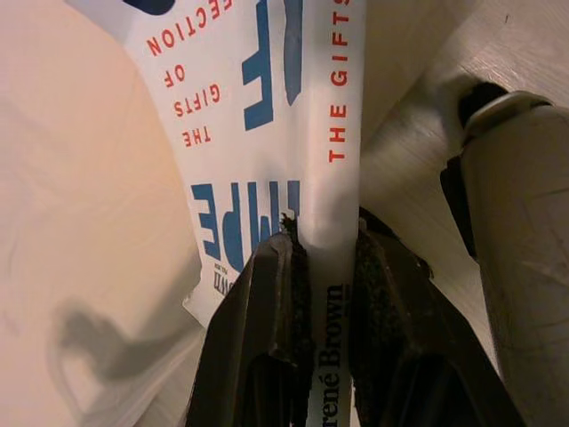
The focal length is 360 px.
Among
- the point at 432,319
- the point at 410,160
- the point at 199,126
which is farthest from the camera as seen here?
the point at 410,160

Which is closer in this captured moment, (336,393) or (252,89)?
(336,393)

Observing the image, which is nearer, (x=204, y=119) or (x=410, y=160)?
(x=204, y=119)

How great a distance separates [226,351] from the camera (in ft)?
0.204

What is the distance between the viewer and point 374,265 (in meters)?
0.074

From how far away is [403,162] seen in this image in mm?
640

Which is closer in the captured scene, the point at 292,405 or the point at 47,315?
the point at 292,405

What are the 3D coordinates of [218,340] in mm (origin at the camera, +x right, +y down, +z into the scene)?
(-12, 24, 65)

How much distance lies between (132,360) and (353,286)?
0.283 m

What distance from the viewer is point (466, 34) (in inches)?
21.94

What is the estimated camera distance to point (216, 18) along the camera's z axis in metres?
0.118

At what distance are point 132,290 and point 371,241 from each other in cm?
20.8

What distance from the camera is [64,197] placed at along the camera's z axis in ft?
0.729

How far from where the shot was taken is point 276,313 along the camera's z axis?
0.064 metres

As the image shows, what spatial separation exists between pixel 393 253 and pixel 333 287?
0.015 meters

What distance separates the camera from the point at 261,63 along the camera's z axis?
0.107m

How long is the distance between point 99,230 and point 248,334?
0.193 m

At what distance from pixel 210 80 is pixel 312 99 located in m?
0.072

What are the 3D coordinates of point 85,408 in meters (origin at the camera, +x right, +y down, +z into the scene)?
(-0.187, 0.187, 0.335)

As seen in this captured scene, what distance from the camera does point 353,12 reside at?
0.070 meters

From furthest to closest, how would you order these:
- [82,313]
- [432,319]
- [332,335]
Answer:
1. [82,313]
2. [332,335]
3. [432,319]

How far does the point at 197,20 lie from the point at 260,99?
43 millimetres

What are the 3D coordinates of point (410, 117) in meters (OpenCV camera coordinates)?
(0.217, -0.158, 0.618)
